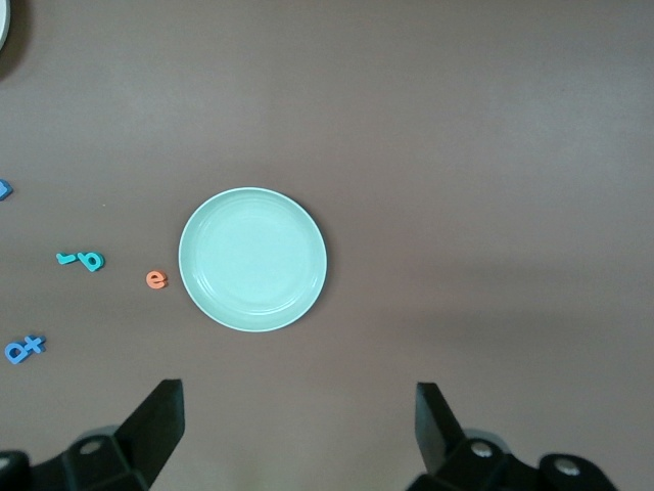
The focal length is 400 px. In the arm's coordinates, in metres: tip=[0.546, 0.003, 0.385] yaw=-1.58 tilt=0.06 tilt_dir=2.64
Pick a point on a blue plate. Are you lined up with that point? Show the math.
Blue plate: at (252, 255)
Spot straight below the gripper: (327, 243)
Error right in the image ~ -0.102 m
Error up in the image ~ -0.016 m
Image right, in the arm's axes = (cos(yaw), sin(yaw)) = (cos(-1.58), sin(-1.58)) = (-0.009, -1.000)
Image up, in the arm's axes = (-sin(yaw), cos(yaw)) = (1.000, -0.009)
Move = error right * image right + error up * image up = -0.102 * (-0.009, -1.000) + (-0.016) * (1.000, -0.009) = (-0.015, 0.102) m
New position = tip + move = (0.546, 0.003) + (-0.015, 0.102) = (0.531, 0.105) m
Length of the move = sqrt((-0.015)**2 + 0.102**2) = 0.103 m
Lined up (within 0.02 m)? 0.103 >= 0.02, so no
